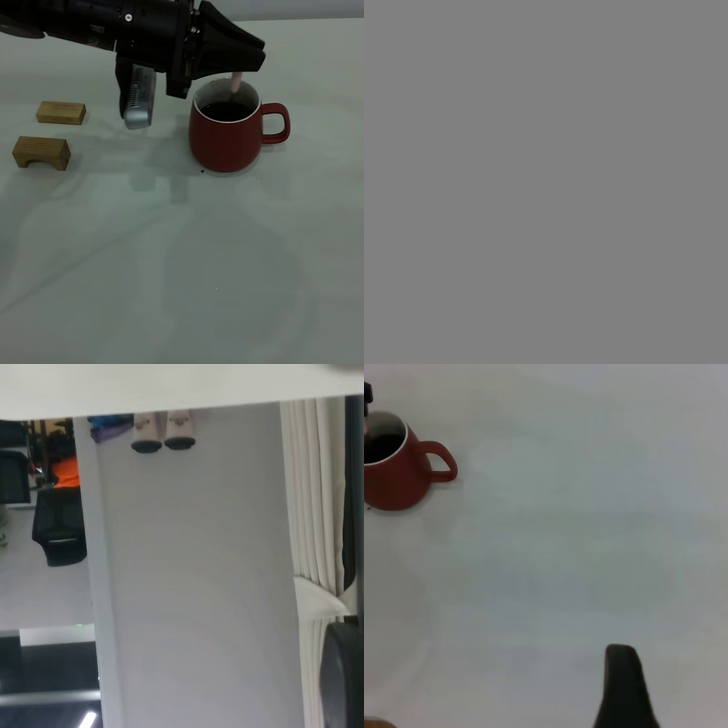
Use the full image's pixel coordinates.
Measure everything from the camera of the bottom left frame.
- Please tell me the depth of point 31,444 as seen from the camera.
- Somewhere near 274 centimeters.
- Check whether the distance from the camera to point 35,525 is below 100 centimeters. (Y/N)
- N
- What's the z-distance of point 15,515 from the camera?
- I'd estimate 352 centimeters.
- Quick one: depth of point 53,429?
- Looks like 277 centimeters.
